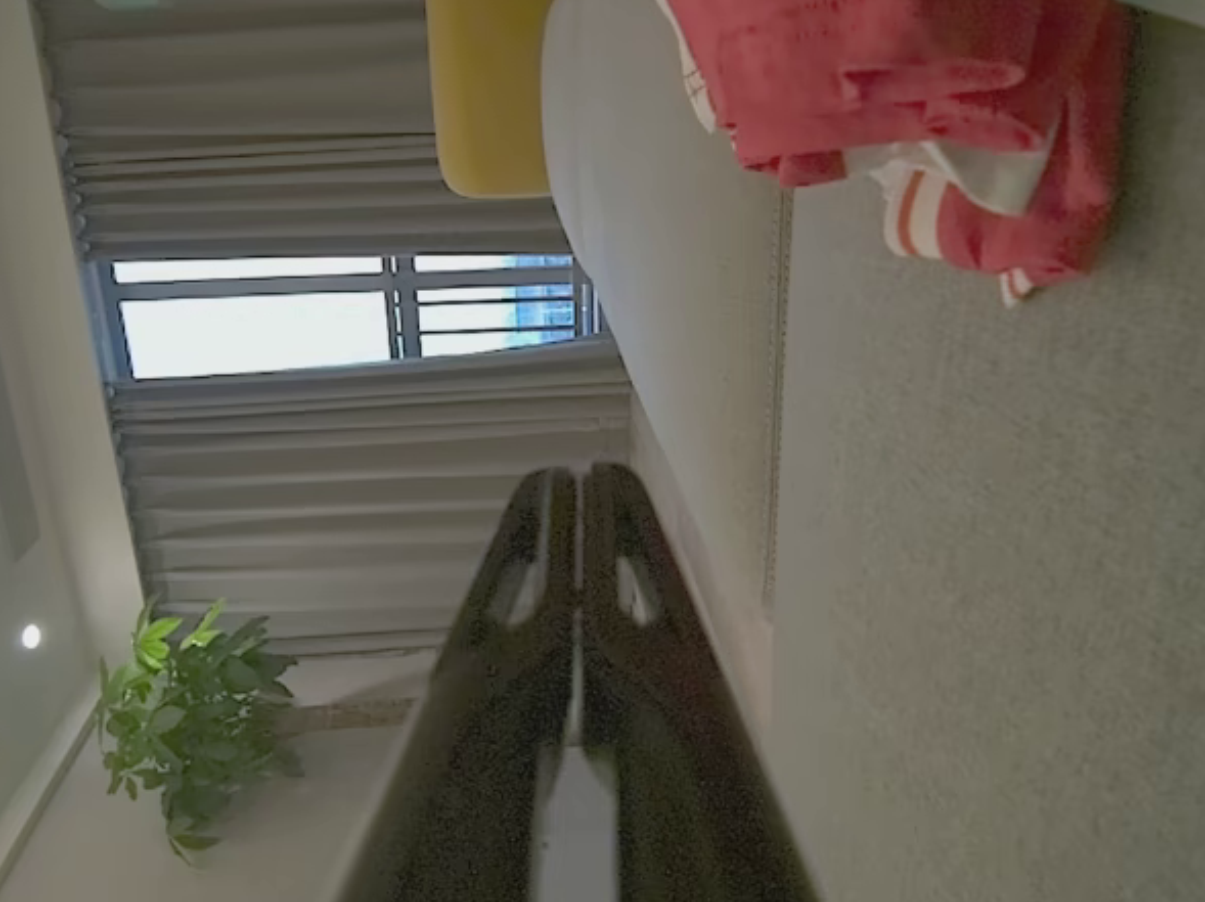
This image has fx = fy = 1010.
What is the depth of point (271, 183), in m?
3.640
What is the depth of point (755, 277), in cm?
59.3
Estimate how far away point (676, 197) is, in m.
0.698
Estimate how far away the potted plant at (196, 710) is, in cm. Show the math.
Actual span ≈ 73.1 cm
Edges: (192, 626), (205, 846)
Span in the image = √((205 − 192)² + (846 − 626)²) = 220 px
Distance from the camera = focal length × actual span / span in the image = 1010 × 73.1 / 220 = 335.6 cm
